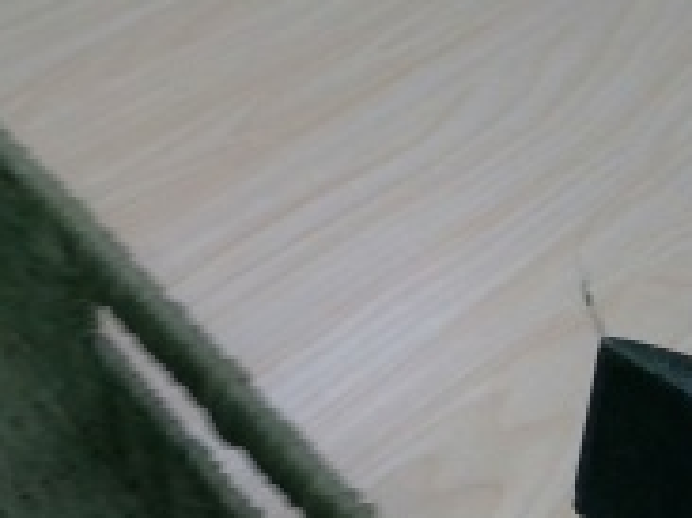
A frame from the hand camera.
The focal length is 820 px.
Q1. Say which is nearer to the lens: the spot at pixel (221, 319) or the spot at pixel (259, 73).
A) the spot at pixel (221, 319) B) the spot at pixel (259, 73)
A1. A

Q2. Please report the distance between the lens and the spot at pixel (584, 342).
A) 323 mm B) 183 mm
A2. A

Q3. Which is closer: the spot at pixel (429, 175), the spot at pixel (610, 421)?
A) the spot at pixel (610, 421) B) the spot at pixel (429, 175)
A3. A

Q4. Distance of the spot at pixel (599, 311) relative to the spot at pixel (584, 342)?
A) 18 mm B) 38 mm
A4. A

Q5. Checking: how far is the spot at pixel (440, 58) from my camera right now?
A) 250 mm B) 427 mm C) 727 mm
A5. B

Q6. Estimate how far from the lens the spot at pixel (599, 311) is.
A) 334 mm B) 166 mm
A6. A

